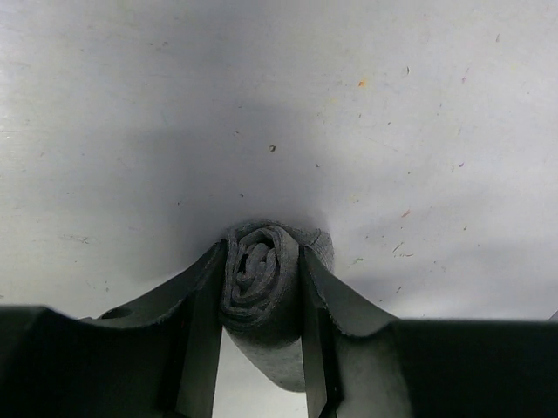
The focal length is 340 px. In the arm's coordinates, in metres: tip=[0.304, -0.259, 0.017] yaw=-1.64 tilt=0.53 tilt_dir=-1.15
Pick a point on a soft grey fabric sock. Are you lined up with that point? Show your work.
Soft grey fabric sock: pixel (260, 313)
Going straight down, the gripper lands at: (264, 251)
Offset right in the picture ~ -0.015 m
Offset up in the picture ~ 0.001 m
Picture right, in the arm's axes = (cos(yaw), sin(yaw)) = (cos(-1.64), sin(-1.64)) = (-0.069, -0.998)
Picture up, in the arm's axes = (-sin(yaw), cos(yaw)) = (0.998, -0.069)
Move = offset right * picture right + offset up * picture up = -0.015 * (-0.069, -0.998) + 0.001 * (0.998, -0.069) = (0.002, 0.015) m
Goal = tip + move = (0.304, -0.259) + (0.002, 0.015) = (0.306, -0.244) m
Length of the move = sqrt(0.002**2 + 0.015**2) = 0.015 m
Lined up (within 0.02 m)? 0.015 < 0.02, so yes
